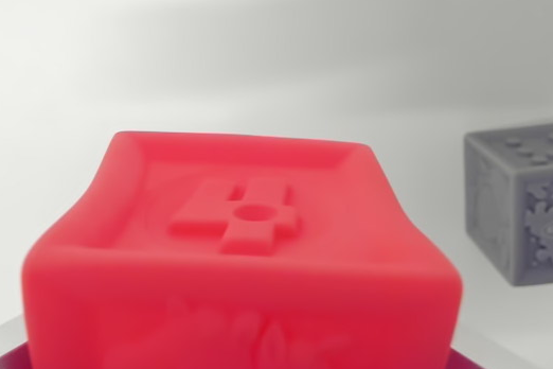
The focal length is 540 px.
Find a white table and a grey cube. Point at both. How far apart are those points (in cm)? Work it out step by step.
White table: pixel (113, 10), depth ≈ 24.7 cm
Grey cube: pixel (529, 200), depth ≈ 21.9 cm
Offset in the image plane ≈ 19.5 cm
Depth offset = 24.7 - 21.9 = 2.8 cm
Distance = √(offset in the image plane² + depth offset²) = √(19.5² + 2.8²) = 19.7 cm
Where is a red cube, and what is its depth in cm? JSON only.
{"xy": [241, 275], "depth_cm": 6.7}
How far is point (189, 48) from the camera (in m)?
0.252
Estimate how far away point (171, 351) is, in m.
0.072
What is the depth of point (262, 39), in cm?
25.1
